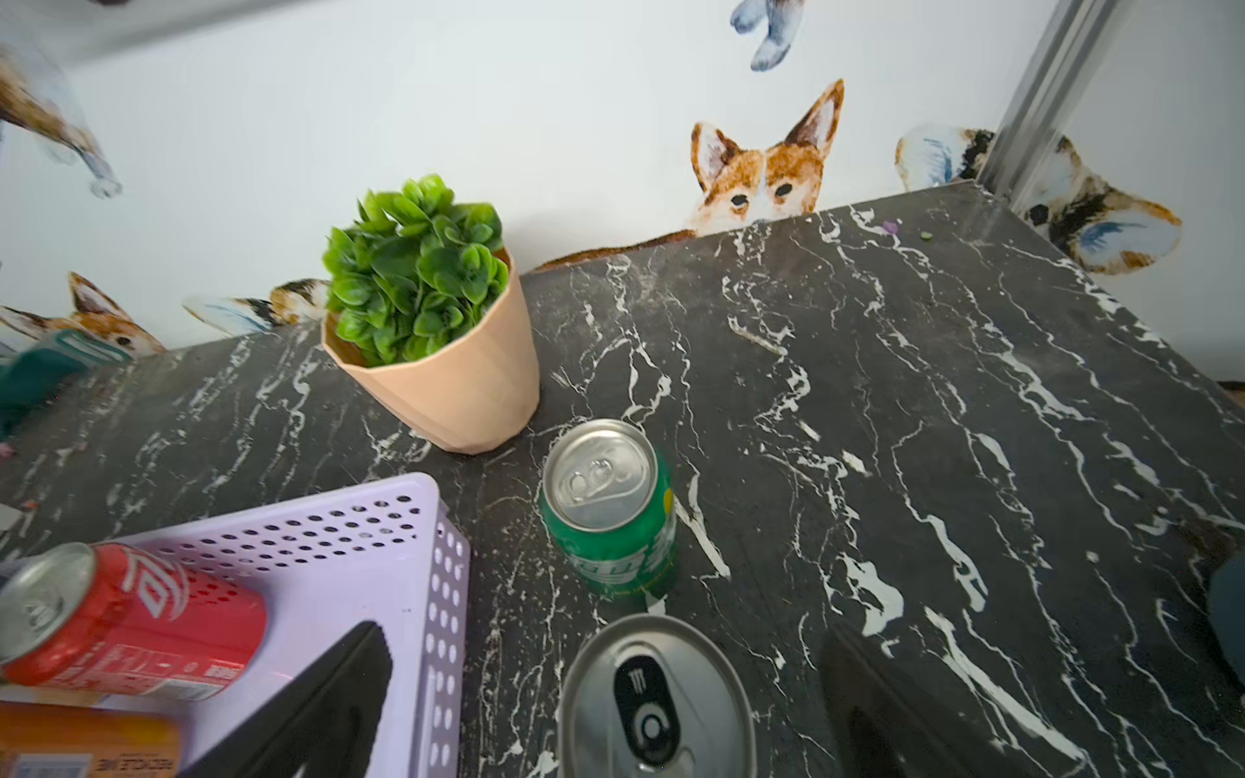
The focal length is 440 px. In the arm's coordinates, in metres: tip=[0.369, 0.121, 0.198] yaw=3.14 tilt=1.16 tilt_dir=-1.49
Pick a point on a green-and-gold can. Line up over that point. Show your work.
Green-and-gold can: at (607, 495)
Spot straight below the gripper: (633, 679)
Offset right in the image ~ -0.013 m
Offset up in the image ~ 0.071 m
Image right, in the arm's axes = (cos(yaw), sin(yaw)) = (cos(3.14), sin(3.14)) = (-1.000, 0.002)
Image up, in the arm's axes = (-sin(yaw), cos(yaw)) = (-0.002, -1.000)
Move = offset right * image right + offset up * image up = -0.013 * (-1.000, 0.002) + 0.071 * (-0.002, -1.000) = (0.013, -0.071) m
Target = tip + move = (0.369, 0.121) + (0.013, -0.071) = (0.382, 0.050) m
Length of the move = sqrt(0.013**2 + (-0.071)**2) = 0.072 m
Already lined up (within 0.02 m)? 0.072 >= 0.02, so no
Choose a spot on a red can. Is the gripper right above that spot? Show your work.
Red can: at (114, 622)
Spot straight below the gripper: (633, 679)
Offset right in the image ~ -0.278 m
Offset up in the image ~ 0.036 m
Image right, in the arm's axes = (cos(yaw), sin(yaw)) = (cos(3.14), sin(3.14)) = (-1.000, 0.002)
Image up, in the arm's axes = (-sin(yaw), cos(yaw)) = (-0.002, -1.000)
Move = offset right * image right + offset up * image up = -0.278 * (-1.000, 0.002) + 0.036 * (-0.002, -1.000) = (0.278, -0.037) m
Target = tip + move = (0.369, 0.121) + (0.278, -0.037) = (0.647, 0.084) m
Length of the move = sqrt(0.278**2 + (-0.037)**2) = 0.280 m
Lined up (within 0.02 m)? 0.280 >= 0.02, so no
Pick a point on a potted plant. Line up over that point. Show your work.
Potted plant: at (425, 322)
Spot straight below the gripper: (633, 679)
Offset right in the image ~ -0.124 m
Offset up in the image ~ 0.182 m
Image right, in the arm's axes = (cos(yaw), sin(yaw)) = (cos(3.14), sin(3.14)) = (-1.000, 0.002)
Image up, in the arm's axes = (-sin(yaw), cos(yaw)) = (-0.002, -1.000)
Move = offset right * image right + offset up * image up = -0.124 * (-1.000, 0.002) + 0.182 * (-0.002, -1.000) = (0.124, -0.182) m
Target = tip + move = (0.369, 0.121) + (0.124, -0.182) = (0.493, -0.061) m
Length of the move = sqrt(0.124**2 + (-0.182)**2) = 0.220 m
Already lined up (within 0.02 m)? 0.220 >= 0.02, so no
